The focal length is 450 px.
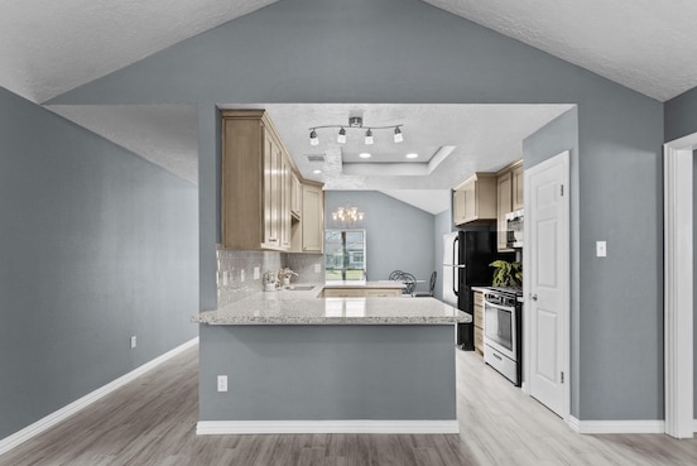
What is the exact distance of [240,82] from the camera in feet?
10.6

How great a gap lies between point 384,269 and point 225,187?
698cm

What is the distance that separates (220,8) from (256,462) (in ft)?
9.58

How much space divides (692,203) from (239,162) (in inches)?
127

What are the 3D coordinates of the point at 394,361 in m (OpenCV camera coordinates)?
(0.32, 0.90, 3.12)

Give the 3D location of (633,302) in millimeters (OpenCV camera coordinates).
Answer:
(2006, 491, 3150)

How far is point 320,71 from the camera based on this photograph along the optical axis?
321 cm

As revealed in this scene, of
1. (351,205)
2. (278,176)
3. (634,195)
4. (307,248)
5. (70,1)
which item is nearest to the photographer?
(70,1)

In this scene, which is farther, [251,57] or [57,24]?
[251,57]

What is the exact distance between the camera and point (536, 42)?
317cm

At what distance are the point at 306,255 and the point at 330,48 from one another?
12.6ft

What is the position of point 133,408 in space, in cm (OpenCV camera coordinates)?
(-176, 144, 364)

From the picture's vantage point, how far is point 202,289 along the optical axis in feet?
10.5

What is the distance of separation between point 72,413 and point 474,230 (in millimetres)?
4755

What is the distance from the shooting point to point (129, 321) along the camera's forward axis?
4505 mm

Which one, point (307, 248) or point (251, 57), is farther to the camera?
point (307, 248)

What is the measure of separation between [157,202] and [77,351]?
2075 millimetres

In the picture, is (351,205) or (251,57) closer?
(251,57)

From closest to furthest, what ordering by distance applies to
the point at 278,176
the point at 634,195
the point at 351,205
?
1. the point at 634,195
2. the point at 278,176
3. the point at 351,205

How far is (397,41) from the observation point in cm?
323

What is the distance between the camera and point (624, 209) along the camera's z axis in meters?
3.18

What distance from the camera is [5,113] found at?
2.91 m

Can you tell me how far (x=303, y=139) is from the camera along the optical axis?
4.09m
